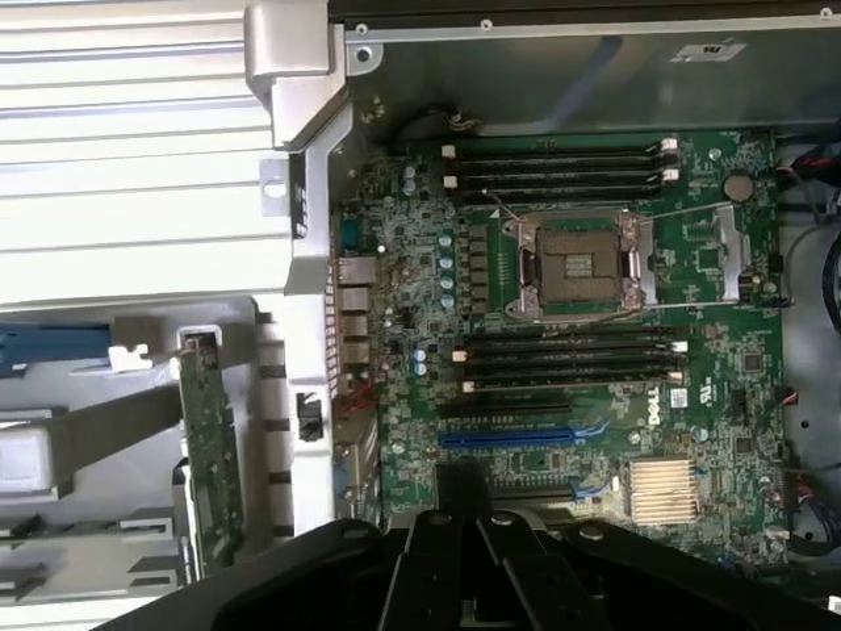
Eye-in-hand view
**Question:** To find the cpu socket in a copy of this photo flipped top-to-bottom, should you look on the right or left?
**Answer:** Right.

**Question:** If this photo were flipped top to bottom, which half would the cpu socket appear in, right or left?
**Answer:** Right.

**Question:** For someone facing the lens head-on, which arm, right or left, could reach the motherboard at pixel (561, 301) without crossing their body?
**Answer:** Left.

